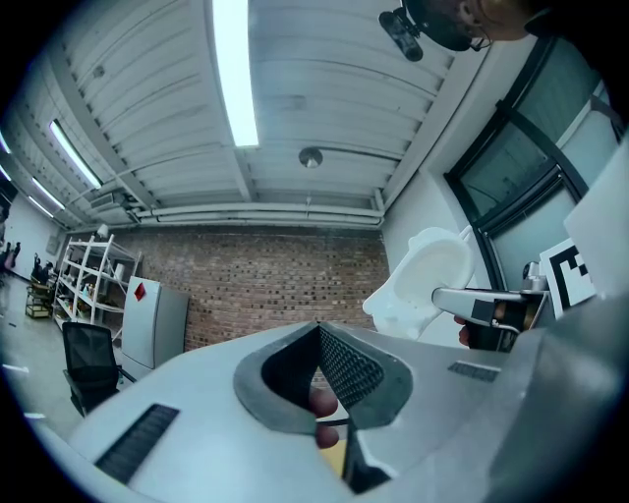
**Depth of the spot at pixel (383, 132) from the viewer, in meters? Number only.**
1.11

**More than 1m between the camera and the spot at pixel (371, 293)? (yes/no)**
Yes.

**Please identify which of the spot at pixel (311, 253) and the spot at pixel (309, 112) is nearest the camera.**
spot at pixel (309, 112)

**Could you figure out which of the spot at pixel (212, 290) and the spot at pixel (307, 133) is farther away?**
spot at pixel (212, 290)

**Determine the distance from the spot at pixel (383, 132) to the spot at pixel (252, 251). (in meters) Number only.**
1.96

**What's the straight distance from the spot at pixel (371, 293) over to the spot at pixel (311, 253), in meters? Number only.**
0.91

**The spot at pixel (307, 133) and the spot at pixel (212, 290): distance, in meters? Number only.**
1.98

